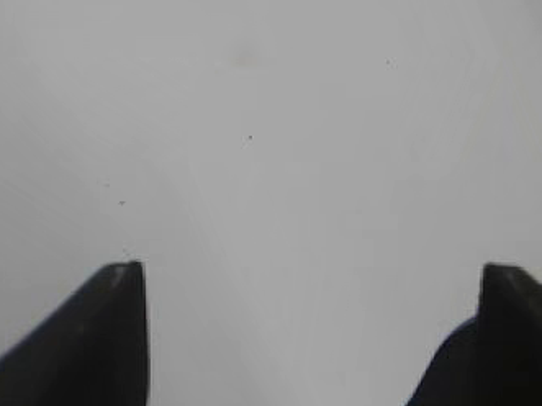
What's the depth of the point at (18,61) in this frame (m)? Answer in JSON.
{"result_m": 0.411}
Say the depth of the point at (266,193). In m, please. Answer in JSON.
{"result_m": 0.387}
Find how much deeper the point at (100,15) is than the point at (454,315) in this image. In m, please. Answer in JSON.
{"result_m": 0.058}
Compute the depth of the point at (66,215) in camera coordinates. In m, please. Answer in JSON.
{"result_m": 0.377}
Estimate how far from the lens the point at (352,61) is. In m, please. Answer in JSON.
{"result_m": 0.420}
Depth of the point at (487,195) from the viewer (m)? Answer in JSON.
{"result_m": 0.392}
